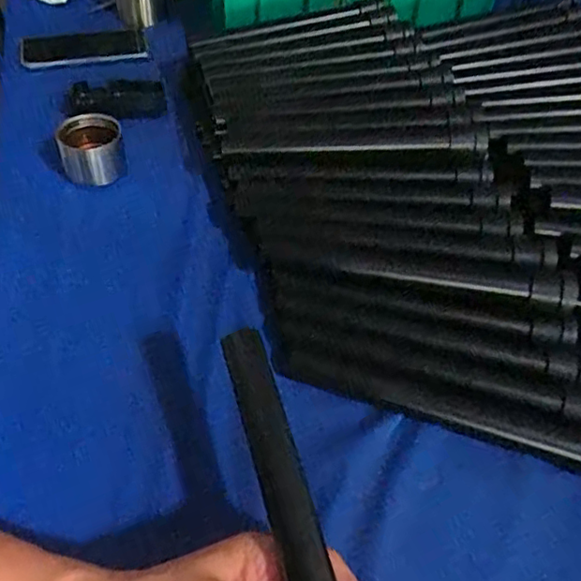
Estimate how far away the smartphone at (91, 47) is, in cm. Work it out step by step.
Edges: (19, 54), (146, 42)
Actual size across the view ≈ 16.8 cm
Apparent size = √((146 − 19)² + (54 − 42)²) = 128 px
Focal length ≈ 590 px
Distance from the camera = focal length × actual size / apparent size = 590 × 16.8 / 128 = 77.4 cm
